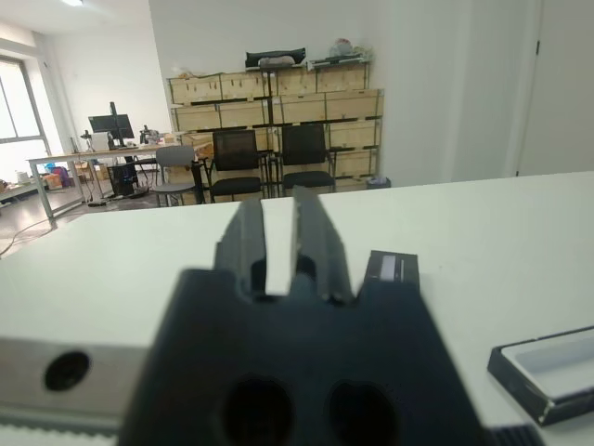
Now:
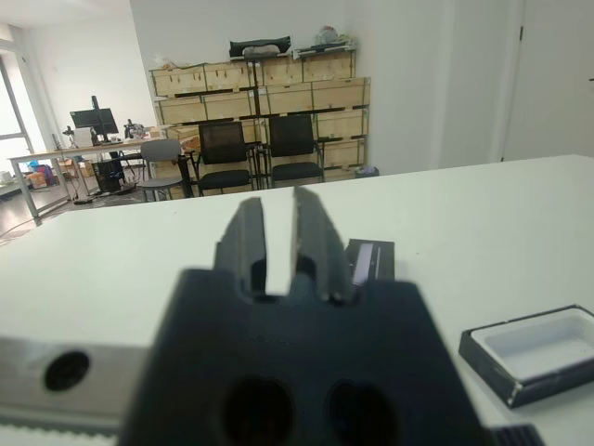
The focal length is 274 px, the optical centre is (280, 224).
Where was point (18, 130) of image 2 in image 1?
[37, 133]
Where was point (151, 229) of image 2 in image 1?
[170, 234]
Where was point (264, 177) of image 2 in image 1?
[275, 185]
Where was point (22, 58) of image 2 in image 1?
[44, 63]
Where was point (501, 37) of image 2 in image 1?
[517, 52]
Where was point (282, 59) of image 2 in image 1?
[297, 69]
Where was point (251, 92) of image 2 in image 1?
[265, 101]
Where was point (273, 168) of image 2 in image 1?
[284, 176]
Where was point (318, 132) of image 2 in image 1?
[331, 142]
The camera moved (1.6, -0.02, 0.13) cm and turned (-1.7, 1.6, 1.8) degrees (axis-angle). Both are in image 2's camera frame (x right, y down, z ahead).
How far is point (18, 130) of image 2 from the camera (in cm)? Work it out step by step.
In image 1: (37, 133)
Lens distortion: too large to triangulate
Estimated depth ~ 334.8 cm
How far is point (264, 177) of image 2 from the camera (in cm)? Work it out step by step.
In image 1: (275, 185)
Lens distortion: small
Without the rotation = (275, 185) rotated by (1.7, -1.6, -1.8) degrees = (266, 177)
Parallax in x = 266 - 264 = 2 px, too small to triangulate
Estimated depth ~ 254.7 cm
